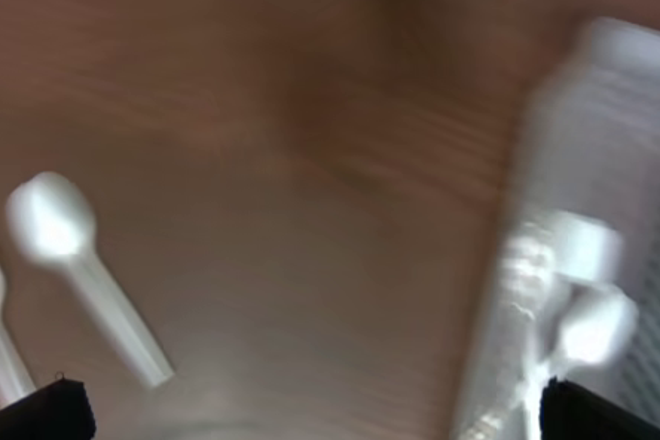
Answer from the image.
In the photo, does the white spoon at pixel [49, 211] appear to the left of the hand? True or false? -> true
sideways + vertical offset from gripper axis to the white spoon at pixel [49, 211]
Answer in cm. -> left by 18.0 / down by 5.8
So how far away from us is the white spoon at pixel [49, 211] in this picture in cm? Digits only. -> 33.3
